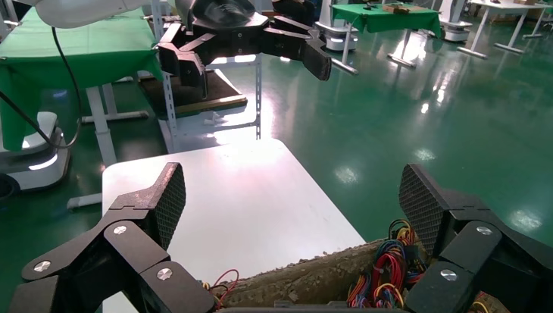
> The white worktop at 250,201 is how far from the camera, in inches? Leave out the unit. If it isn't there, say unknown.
30.7
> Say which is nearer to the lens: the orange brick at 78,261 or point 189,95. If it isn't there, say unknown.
unknown
